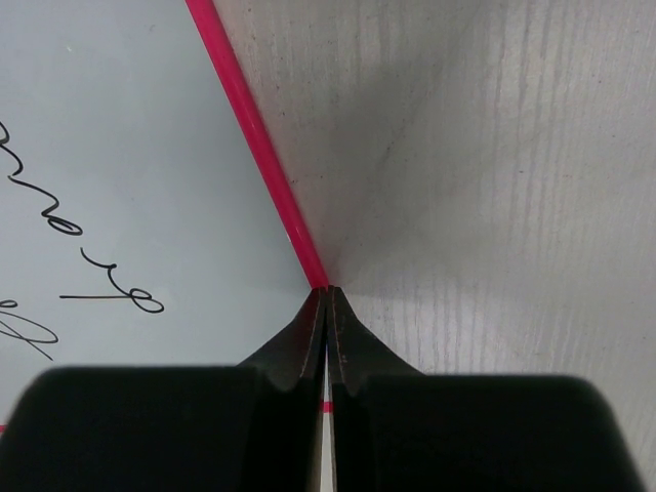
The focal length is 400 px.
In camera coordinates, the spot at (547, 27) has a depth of 9.6 centimeters.
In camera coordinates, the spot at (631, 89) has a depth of 9.9 centimeters.
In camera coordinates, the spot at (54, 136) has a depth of 12.0 centimeters.
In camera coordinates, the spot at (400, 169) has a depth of 12.2 centimeters.
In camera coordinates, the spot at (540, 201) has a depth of 11.8 centimeters.
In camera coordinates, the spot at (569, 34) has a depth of 9.6 centimeters.
